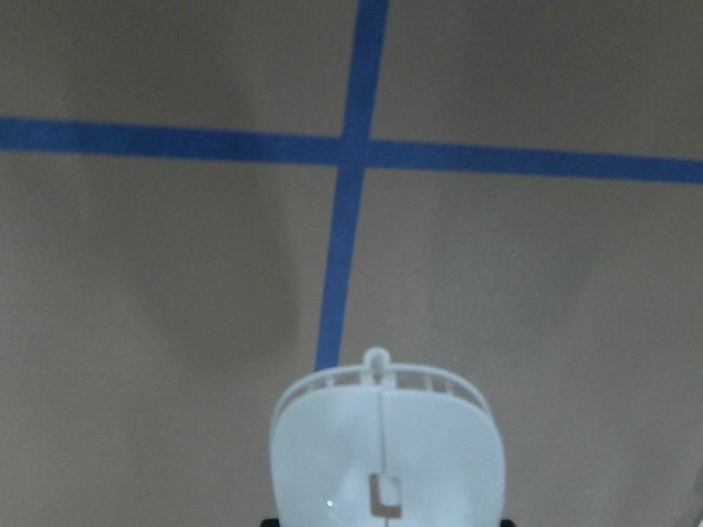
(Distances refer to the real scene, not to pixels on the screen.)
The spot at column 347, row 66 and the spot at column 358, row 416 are 0.113 m apart.
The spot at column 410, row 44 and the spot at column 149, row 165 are 0.097 m apart.
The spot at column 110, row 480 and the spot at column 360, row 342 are 0.126 m apart.
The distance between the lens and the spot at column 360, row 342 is 0.221 m.
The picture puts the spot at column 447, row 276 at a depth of 0.215 m.
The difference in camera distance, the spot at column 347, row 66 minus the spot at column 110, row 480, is -0.053 m.
